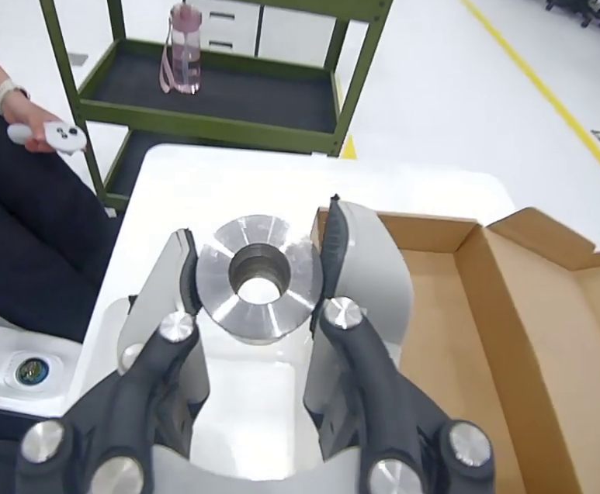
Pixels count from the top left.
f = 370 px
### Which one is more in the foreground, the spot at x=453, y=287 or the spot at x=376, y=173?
The spot at x=453, y=287.

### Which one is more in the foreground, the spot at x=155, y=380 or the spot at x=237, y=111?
The spot at x=155, y=380.

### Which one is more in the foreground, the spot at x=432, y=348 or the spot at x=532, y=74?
The spot at x=432, y=348.

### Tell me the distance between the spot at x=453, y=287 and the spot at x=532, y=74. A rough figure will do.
238cm.

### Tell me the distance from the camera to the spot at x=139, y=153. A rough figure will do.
105cm.

